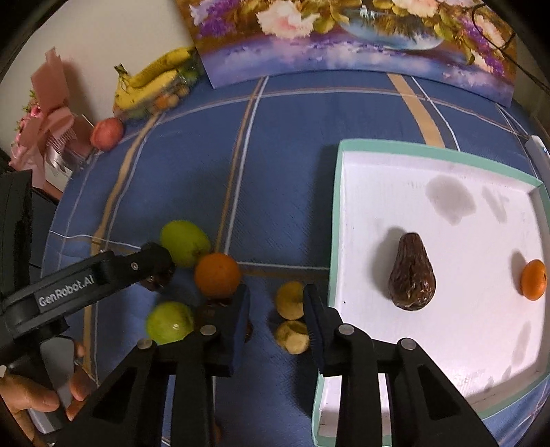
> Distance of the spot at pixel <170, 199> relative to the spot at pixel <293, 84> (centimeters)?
They're about 22.4 cm apart.
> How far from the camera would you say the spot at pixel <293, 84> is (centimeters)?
It's roughly 24.0 cm from the lens.
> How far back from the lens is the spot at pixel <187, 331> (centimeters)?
13.9 cm from the camera.
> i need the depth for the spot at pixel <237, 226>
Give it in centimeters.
Somewhere near 18.3 cm.
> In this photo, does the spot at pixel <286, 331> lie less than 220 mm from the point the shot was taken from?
yes
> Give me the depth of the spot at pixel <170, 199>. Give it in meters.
The depth is 0.217 m.
